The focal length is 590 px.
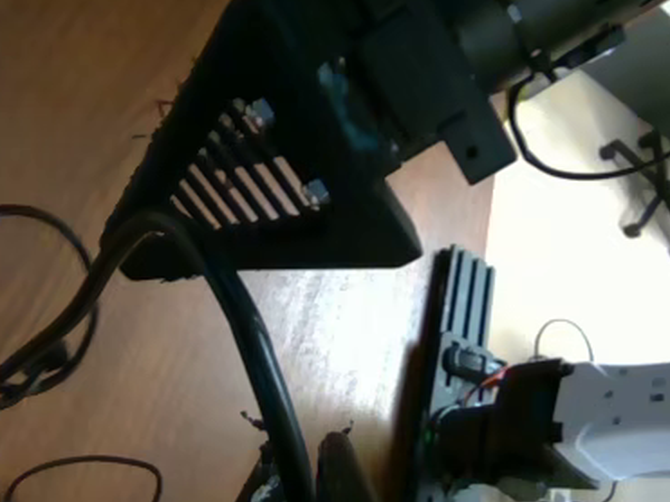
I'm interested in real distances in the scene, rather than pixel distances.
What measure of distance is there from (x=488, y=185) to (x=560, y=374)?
33.6 centimetres

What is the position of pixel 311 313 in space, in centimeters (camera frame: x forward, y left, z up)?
(51.4, 2.1, -5.5)

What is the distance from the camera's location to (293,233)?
139 millimetres

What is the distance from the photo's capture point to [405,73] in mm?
128

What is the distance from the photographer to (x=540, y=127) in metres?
2.28

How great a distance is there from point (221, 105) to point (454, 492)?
45.0 centimetres

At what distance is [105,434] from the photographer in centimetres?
39.5

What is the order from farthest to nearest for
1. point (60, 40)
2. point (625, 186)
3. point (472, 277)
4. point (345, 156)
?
1. point (625, 186)
2. point (472, 277)
3. point (60, 40)
4. point (345, 156)

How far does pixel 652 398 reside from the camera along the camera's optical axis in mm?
351

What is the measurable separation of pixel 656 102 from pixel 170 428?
2827 millimetres

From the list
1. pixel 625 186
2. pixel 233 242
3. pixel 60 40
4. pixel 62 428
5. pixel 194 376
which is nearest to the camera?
pixel 233 242

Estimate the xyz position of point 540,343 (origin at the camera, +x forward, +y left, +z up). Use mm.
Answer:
(1879, -655, -297)

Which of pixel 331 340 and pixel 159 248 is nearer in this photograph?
pixel 159 248

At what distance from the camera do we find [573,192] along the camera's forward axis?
2253mm

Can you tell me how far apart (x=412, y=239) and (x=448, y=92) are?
0.109 ft

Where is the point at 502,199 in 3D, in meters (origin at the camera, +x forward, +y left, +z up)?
(2.015, -0.572, 0.175)

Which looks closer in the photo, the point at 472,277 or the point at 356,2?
the point at 356,2

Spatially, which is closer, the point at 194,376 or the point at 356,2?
the point at 356,2

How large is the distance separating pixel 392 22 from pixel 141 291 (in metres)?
0.36

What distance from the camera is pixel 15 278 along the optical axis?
0.40 metres

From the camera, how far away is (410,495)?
48.5cm

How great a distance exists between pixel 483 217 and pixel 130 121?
1.304ft

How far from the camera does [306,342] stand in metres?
0.50
